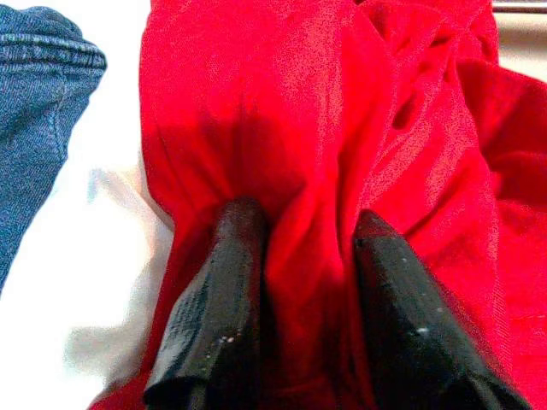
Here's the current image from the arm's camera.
1. Could you work out the distance between the red garment at x=291, y=102 and the point at x=143, y=366 in cm? A rough figure will do.
A straight line from the red garment at x=291, y=102 to the point at x=143, y=366 would be 8 cm long.
2. Guess how far the point at x=376, y=332 is from the lens. In cm, please. A rough figure will do.
In this image, the depth of the point at x=376, y=332 is roughly 7 cm.
3. Please compare the red garment at x=291, y=102 and the point at x=463, y=129 and say which is nearer to the camera.
Of the red garment at x=291, y=102 and the point at x=463, y=129, the one in front from the camera's view is the red garment at x=291, y=102.
4. The point at x=376, y=332 from the point at x=131, y=121, distance in cm? A rough figure will do.
The segment joining the point at x=376, y=332 and the point at x=131, y=121 has a length of 10 cm.
5. Can you tell how far the point at x=157, y=176 is from the camera in cm? A rough figure will do.
Seen from the camera, the point at x=157, y=176 lies at a depth of 11 cm.
6. Please report the distance between the lens and the point at x=32, y=316. In cm, please. A rough figure will do.
In camera coordinates, the point at x=32, y=316 has a depth of 9 cm.
7. I'd like the distance from the camera to the point at x=131, y=121. In cm, please. A rough figure will do.
In camera coordinates, the point at x=131, y=121 has a depth of 12 cm.
8. Find the depth of the point at x=461, y=267. In cm, please. A rough figure will do.
Along the camera's viewing axis, the point at x=461, y=267 is 9 cm out.
